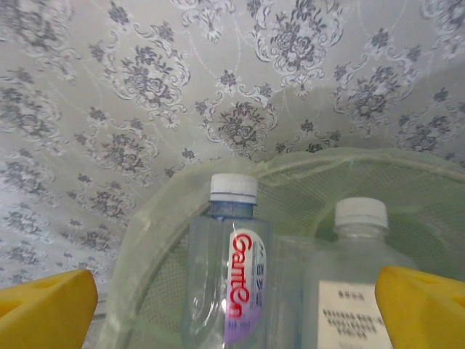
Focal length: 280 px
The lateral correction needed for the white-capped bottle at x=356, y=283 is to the right.
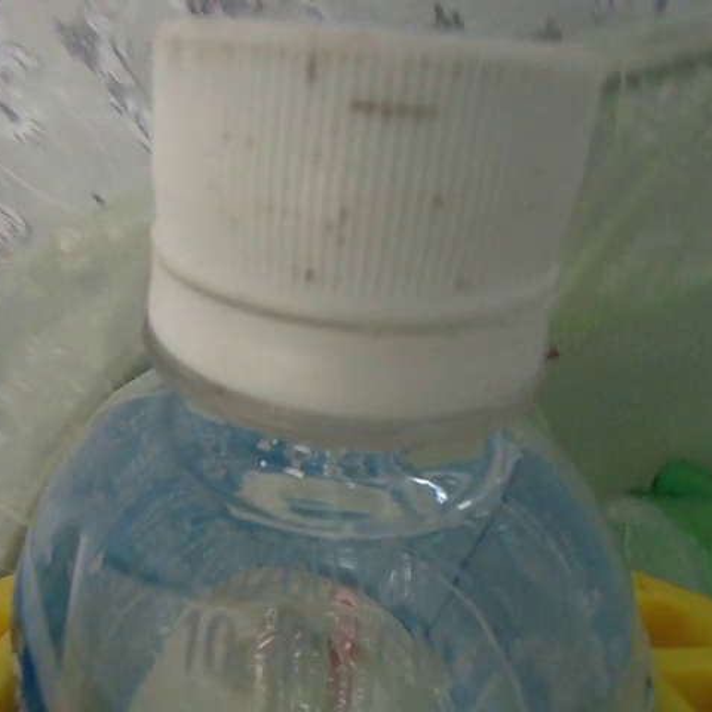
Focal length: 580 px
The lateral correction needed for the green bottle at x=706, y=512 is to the right.
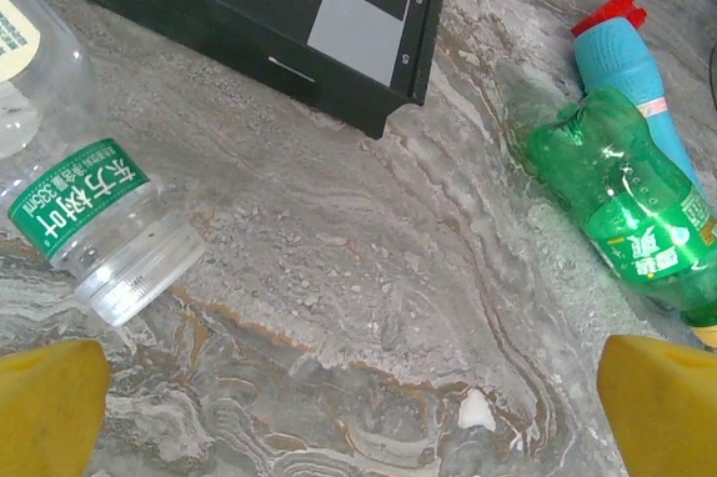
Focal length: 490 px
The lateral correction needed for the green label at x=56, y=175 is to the left.
